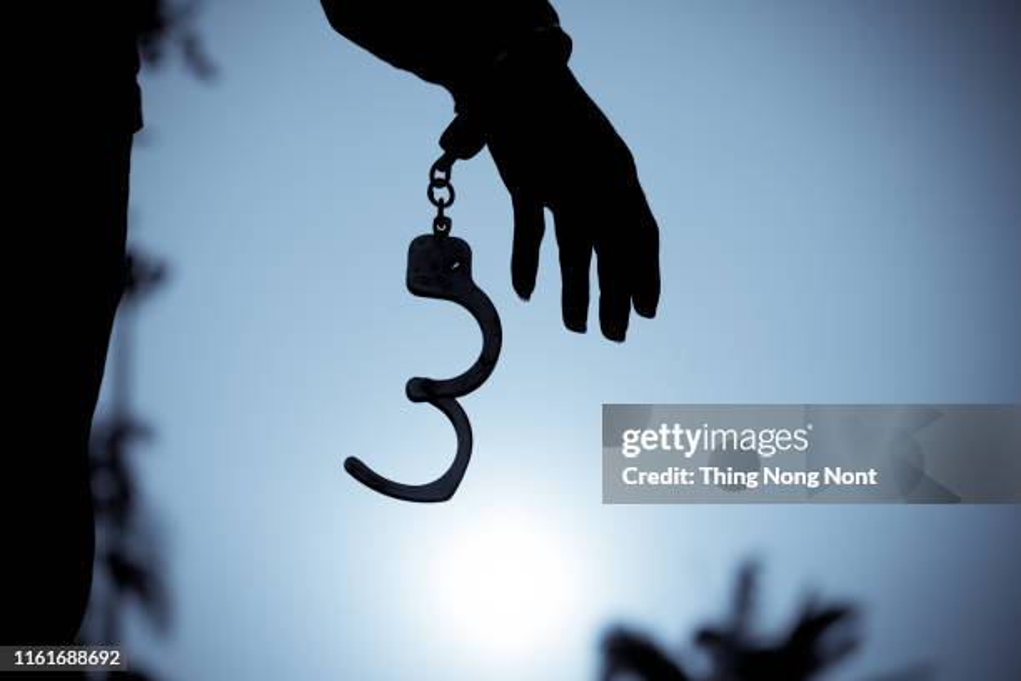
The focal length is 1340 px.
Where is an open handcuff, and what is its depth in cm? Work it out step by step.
Position in the image: (461, 289)
Edges: (427, 499), (461, 116)
Size in pixels = sqrt((461 - 427)^2 + (499 - 116)^2) = 385 px
True size: about 24.5 cm
Depth = focal length * true size / size in pixels = 1340 * 24.5 / 385 = 85.3 cm
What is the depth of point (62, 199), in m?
0.673
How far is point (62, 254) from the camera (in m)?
0.672
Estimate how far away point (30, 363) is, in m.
0.657
